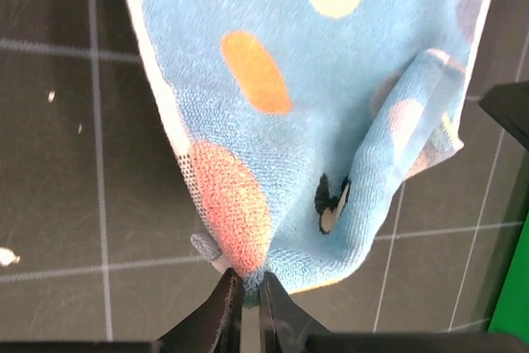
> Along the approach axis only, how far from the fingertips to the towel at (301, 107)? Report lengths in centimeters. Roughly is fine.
roughly 11 centimetres
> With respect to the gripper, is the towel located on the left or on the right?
right
